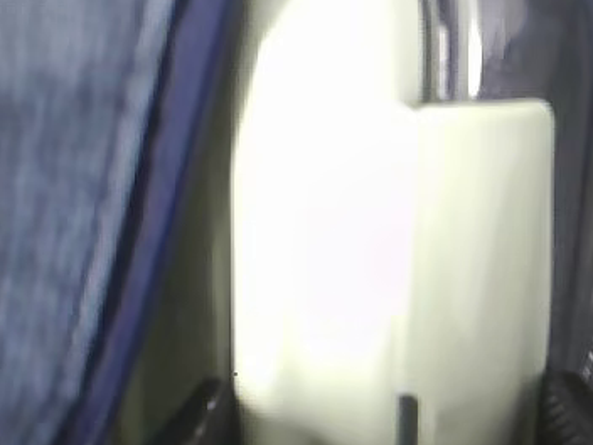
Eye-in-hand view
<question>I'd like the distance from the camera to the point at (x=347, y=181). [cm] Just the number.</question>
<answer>9.1</answer>
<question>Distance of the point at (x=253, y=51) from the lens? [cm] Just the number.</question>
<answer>9.5</answer>
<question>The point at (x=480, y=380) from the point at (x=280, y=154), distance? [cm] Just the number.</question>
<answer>3.5</answer>
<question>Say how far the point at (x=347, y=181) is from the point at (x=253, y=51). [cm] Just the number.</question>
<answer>1.9</answer>
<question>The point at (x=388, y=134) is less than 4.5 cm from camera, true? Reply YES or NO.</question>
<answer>NO</answer>
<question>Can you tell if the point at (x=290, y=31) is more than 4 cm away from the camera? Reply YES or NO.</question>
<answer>YES</answer>
